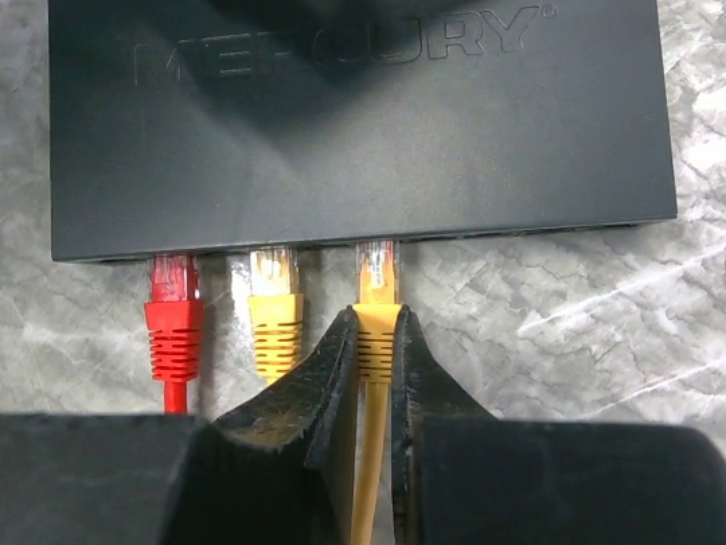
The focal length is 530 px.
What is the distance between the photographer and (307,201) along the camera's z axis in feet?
0.443

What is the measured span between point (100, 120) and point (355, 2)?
0.074 metres

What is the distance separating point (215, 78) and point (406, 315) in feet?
0.259

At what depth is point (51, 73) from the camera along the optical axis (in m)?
0.145

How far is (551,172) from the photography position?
126 mm

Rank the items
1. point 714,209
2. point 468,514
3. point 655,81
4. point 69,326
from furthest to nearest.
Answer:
point 69,326 → point 714,209 → point 655,81 → point 468,514

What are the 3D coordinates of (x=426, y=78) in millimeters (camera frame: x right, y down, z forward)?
(16, -49, 131)

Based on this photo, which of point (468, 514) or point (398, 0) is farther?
point (398, 0)

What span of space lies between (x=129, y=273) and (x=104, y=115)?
48mm

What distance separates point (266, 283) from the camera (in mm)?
144

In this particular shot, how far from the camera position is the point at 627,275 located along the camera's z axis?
0.146 meters

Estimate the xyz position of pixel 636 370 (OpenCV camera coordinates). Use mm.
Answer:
(77, 28, 144)

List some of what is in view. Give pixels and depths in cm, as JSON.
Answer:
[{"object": "black switch", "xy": [359, 140], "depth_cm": 13.3}, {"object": "orange plug", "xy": [377, 302], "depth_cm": 14.3}, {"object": "red plug", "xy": [171, 308], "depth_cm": 14.6}, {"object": "yellow plug", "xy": [274, 308], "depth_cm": 14.3}]

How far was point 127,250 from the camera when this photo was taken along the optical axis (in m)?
0.141

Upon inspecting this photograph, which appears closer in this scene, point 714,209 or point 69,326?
point 714,209

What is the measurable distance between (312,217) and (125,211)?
0.050 m

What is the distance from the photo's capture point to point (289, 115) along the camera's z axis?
5.35 inches

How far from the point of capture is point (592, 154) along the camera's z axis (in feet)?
0.408
